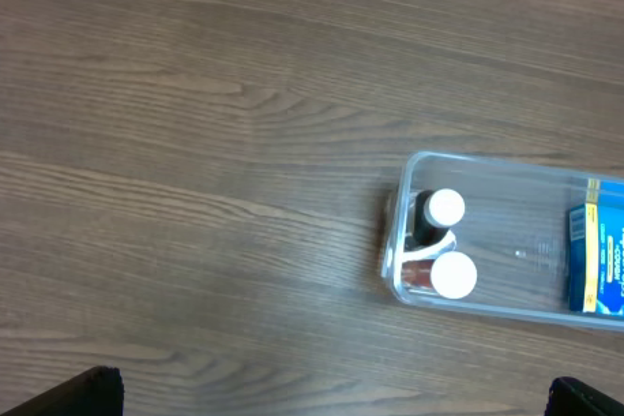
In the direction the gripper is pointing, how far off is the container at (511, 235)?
363 millimeters
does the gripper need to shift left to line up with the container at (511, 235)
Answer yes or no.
no
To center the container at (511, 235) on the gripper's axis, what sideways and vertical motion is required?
195 millimeters to the right, then 140 millimeters down
